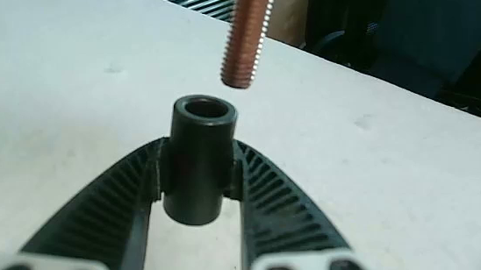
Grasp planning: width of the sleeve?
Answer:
Around 0.9 inches across.
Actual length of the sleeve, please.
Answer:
It's about 1.7 inches long.
